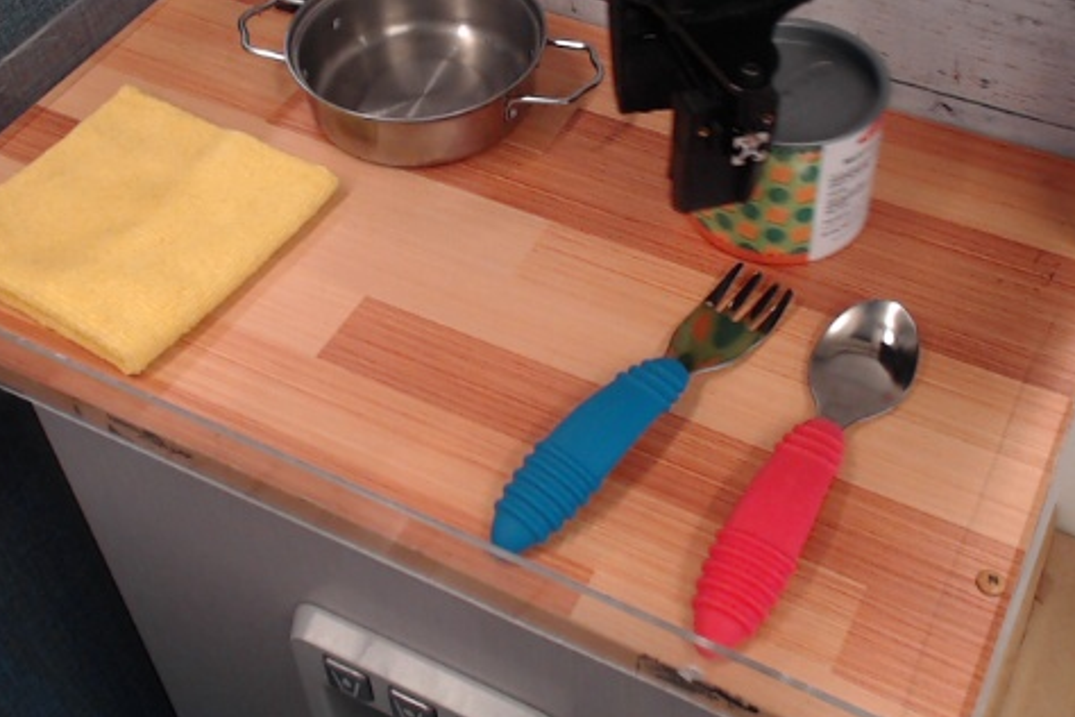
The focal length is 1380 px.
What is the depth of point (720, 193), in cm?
43.7
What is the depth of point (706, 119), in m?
0.401
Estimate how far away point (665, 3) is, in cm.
41.1
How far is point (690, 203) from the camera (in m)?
0.431
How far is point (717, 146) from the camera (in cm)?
41.0
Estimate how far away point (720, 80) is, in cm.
40.1
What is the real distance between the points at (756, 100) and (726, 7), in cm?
3.4
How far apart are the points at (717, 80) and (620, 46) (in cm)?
6.7
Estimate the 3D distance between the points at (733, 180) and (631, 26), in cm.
6.4
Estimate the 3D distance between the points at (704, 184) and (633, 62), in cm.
5.8
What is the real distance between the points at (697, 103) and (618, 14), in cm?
6.6
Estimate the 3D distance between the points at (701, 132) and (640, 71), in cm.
7.1
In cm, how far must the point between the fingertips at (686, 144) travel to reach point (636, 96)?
2.8
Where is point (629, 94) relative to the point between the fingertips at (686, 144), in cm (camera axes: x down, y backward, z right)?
-1.8, -1.3, -1.8
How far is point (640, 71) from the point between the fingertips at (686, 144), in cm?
3.0
